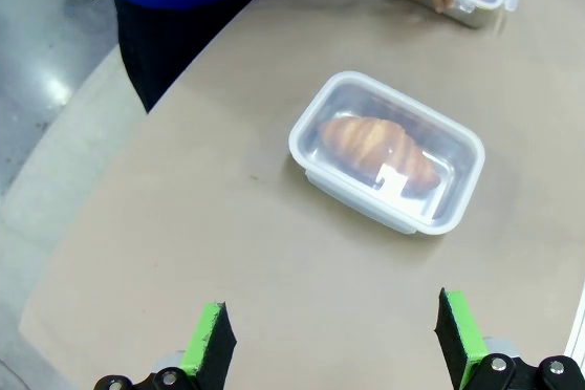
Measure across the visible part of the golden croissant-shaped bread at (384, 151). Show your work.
Physical span ≈ 13.2 cm
Edge pixels: (320, 132), (433, 166)
Span in the image = sqrt((433 - 320)^2 + (166 - 132)^2) = 118 px
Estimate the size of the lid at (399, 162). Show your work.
Physical span ≈ 19.5 cm
Edge pixels: (305, 111), (468, 199)
Span in the image = sqrt((468 - 305)^2 + (199 - 111)^2) = 185 px
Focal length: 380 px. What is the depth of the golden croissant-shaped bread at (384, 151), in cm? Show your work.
Distance from the camera = focal length * physical span / span in the image = 380 * 13.2 / 118 = 42.5 cm
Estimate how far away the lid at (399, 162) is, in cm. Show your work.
Distance from the camera = focal length * physical span / span in the image = 380 * 19.5 / 185 = 40.1 cm
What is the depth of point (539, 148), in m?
0.469
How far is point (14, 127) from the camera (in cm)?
143.2
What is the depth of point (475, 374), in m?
0.088
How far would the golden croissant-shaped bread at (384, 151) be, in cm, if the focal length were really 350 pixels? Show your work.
Distance from the camera = focal length * physical span / span in the image = 350 * 13.2 / 118 = 39.2 cm
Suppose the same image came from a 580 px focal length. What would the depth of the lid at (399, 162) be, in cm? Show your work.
Distance from the camera = focal length * physical span / span in the image = 580 * 19.5 / 185 = 61.1 cm
